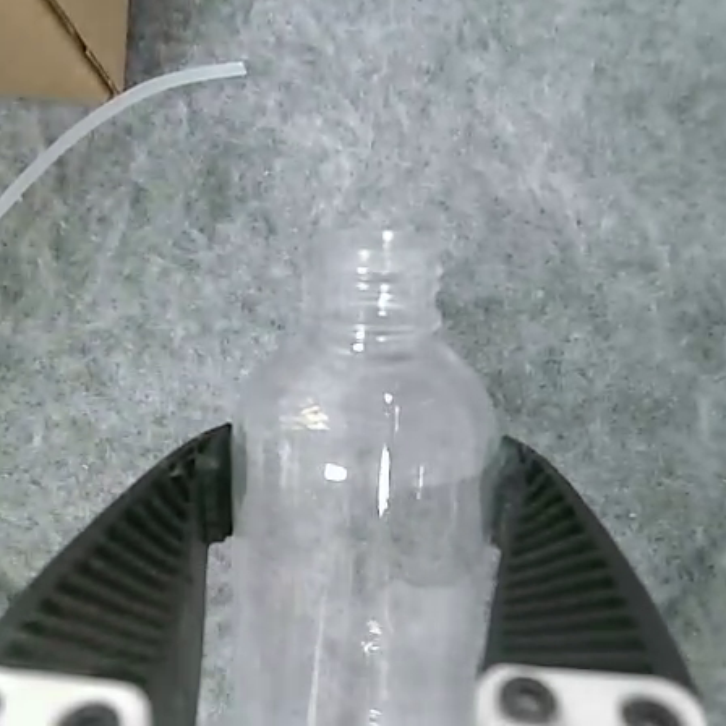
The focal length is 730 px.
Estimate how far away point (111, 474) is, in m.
0.172
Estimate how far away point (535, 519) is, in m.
0.111
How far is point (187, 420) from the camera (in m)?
0.173
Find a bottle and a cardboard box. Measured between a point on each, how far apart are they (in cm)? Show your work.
Bottle: pixel (365, 430), depth ≈ 12.6 cm
Cardboard box: pixel (15, 21), depth ≈ 13.6 cm
Offset in the image plane ≈ 9.9 cm
Depth offset = 13.6 - 12.6 = 1.0 cm
Straight-line distance = √(offset in the image plane² + depth offset²) = √(9.9² + 1.0²) = 10.0 cm
